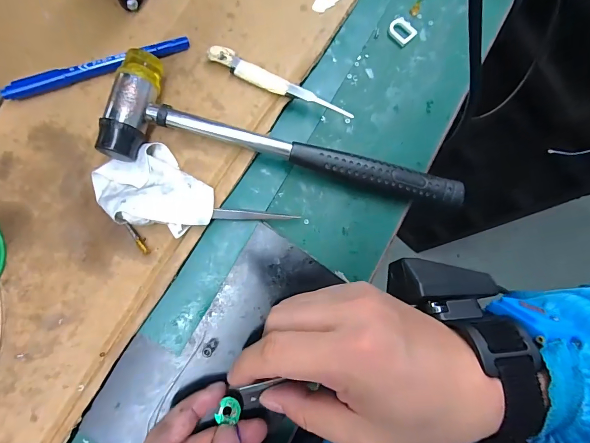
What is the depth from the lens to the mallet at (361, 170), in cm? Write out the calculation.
Edge pixels: (121, 64), (461, 205)
Real size parallel to the image plane: about 27.1 cm
Size in pixels = sqrt((461 - 121)^2 + (205 - 64)^2) = 368 px
Focal length: about 330 px
Depth = focal length * real size / size in pixels = 330 * 27.1 / 368 = 24.3 cm
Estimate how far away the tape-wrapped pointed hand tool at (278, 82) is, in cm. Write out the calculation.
Edge pixels: (212, 46), (348, 118)
Real size parallel to the image plane: about 11.8 cm
Size in pixels = sqrt((348 - 212)^2 + (118 - 46)^2) = 154 px
Depth = focal length * real size / size in pixels = 330 * 11.8 / 154 = 25.3 cm
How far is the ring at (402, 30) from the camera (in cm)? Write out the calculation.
Edge pixels: (392, 21), (410, 40)
Real size parallel to the image plane: about 2.2 cm
Size in pixels = sqrt((410 - 392)^2 + (40 - 21)^2) = 26 px
Depth = focal length * real size / size in pixels = 330 * 2.2 / 26 = 27.9 cm
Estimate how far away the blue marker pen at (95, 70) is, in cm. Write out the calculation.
Edge pixels: (1, 95), (188, 41)
Real size parallel to the image plane: about 14.7 cm
Size in pixels = sqrt((188 - 1)^2 + (95 - 41)^2) = 195 px
Depth = focal length * real size / size in pixels = 330 * 14.7 / 195 = 24.9 cm
